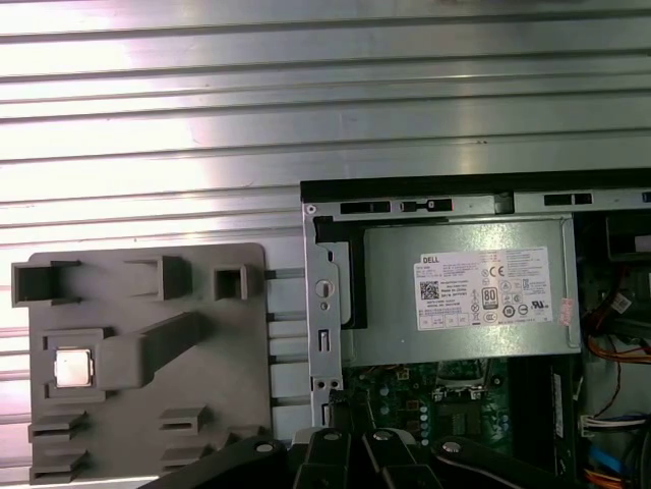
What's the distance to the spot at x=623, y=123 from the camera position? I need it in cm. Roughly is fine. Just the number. 40
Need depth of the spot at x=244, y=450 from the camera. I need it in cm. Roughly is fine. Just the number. 10
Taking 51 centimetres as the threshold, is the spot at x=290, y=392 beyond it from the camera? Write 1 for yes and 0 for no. 0
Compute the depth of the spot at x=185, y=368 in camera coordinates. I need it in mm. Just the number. 371
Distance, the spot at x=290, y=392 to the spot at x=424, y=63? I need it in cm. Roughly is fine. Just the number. 34
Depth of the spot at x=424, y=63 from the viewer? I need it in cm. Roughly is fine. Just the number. 39
